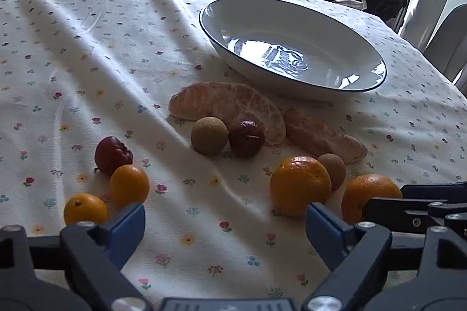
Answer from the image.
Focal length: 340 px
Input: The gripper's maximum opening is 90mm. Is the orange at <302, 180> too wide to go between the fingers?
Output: No
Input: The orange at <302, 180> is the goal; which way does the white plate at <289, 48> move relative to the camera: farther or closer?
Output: closer
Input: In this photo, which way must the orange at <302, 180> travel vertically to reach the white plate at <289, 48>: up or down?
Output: up
